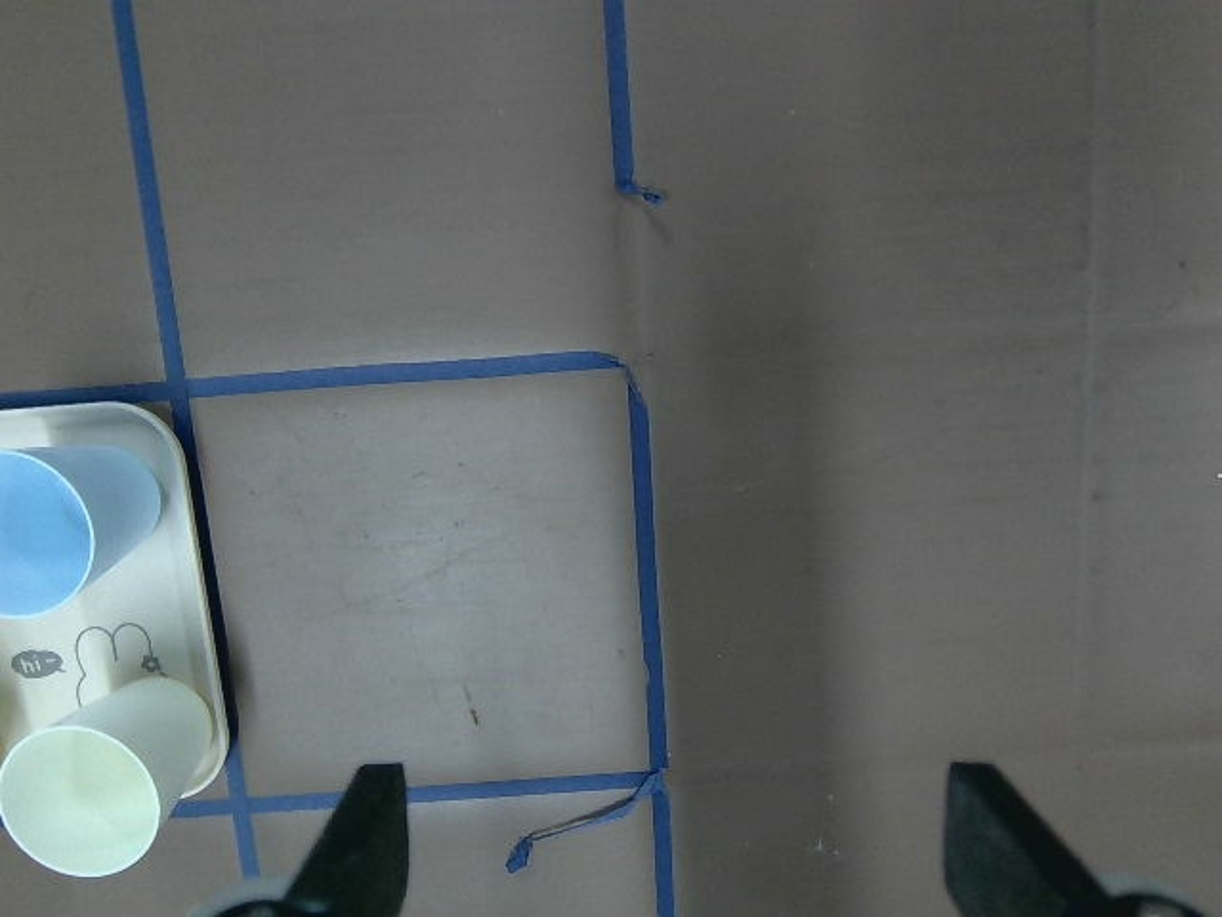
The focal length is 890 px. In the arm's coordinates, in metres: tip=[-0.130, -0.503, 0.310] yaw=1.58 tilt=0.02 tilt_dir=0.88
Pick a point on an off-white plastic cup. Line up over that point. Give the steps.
Off-white plastic cup: pixel (96, 782)
Where the gripper would land: (633, 494)
Offset right in the image ≈ -0.290 m
Offset up in the image ≈ -0.148 m
Image right, in the arm's axes = (cos(yaw), sin(yaw)) = (cos(1.58), sin(1.58)) = (-0.009, 1.000)
Image up, in the arm's axes = (-sin(yaw), cos(yaw)) = (-1.000, -0.009)
Move = offset right × image right + offset up × image up = -0.290 × (-0.009, 1.000) + (-0.148) × (-1.000, -0.009) = (0.151, -0.289) m
Target = tip + move = (-0.130, -0.503) + (0.151, -0.289) = (0.021, -0.792) m
Length of the move = √(0.151² + (-0.289)²) = 0.326 m
Lined up already (within 0.02 m)? 0.326 ≥ 0.02, so no
